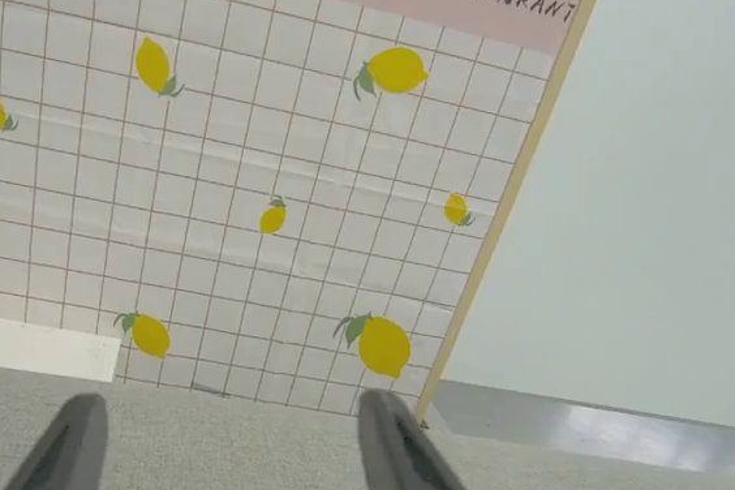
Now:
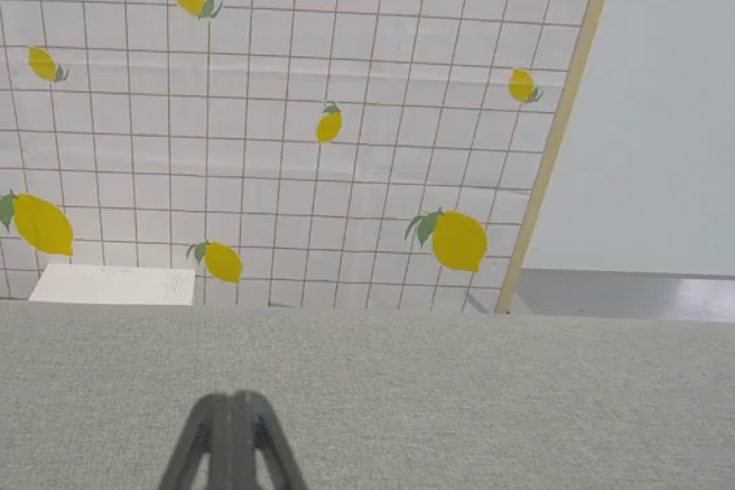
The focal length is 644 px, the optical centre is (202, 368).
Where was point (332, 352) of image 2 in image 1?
[267, 456]
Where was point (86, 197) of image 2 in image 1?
[17, 250]
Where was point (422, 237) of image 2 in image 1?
[350, 338]
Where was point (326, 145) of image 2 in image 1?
[268, 236]
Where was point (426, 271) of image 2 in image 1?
[350, 371]
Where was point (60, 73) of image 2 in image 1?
[9, 123]
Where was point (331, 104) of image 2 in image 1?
[277, 198]
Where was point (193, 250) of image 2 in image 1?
[121, 319]
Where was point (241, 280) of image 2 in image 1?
[167, 356]
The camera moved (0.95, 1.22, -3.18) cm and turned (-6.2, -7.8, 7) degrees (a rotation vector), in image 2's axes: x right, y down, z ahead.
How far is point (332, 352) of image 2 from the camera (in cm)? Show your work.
In image 1: (267, 456)
Lens distortion: small
With the camera's turn undone = (267, 456) rotated by (6.2, 7.8, -7) degrees = (363, 373)
Shift in x = 363 - 332 = 31 px
Pixels from centre = 363 - 202 = 161 px
Depth = (focal length * move right - pixels from centre * move ahead) / shift = (644 * 0.95 - 161 * (-3.18)) / 31 = (611.8 - (-511.98)) / 31 = 1123.78 / 31 = 36.3 cm
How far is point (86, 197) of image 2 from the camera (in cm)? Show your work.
In image 1: (17, 250)
Lens distortion: small
With the camera's turn undone = (17, 250) rotated by (6.2, 7.8, -7) degrees = (89, 199)
Shift in x = 89 - 86 = 3 px, too small to triangulate
Depth by eye ~ 86.9 cm
